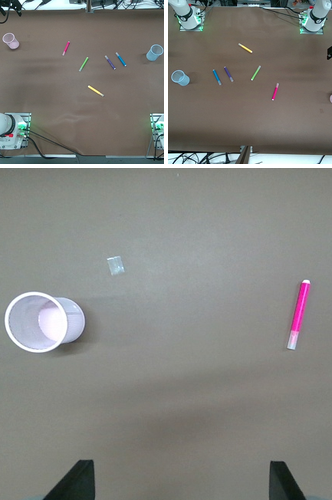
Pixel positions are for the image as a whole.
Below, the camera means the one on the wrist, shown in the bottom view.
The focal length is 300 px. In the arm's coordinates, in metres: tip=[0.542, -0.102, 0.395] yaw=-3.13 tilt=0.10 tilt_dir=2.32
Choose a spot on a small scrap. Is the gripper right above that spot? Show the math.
Small scrap: at (116, 265)
Going straight down, the gripper lands at: (181, 355)
Gap right in the image ≈ -0.108 m
Gap up in the image ≈ 0.161 m
Image right, in the arm's axes = (cos(yaw), sin(yaw)) = (cos(-3.13), sin(-3.13)) = (-1.000, -0.012)
Image up, in the arm's axes = (-sin(yaw), cos(yaw)) = (0.012, -1.000)
Move = gap right * image right + gap up * image up = -0.108 * (-1.000, -0.012) + 0.161 * (0.012, -1.000) = (0.110, -0.160) m
Target = tip + move = (0.542, -0.102) + (0.110, -0.160) = (0.652, -0.262) m
Length of the move = sqrt(0.110^2 + (-0.160)^2) = 0.194 m
Lined up (within 0.02 m)? 0.194 >= 0.02, so no
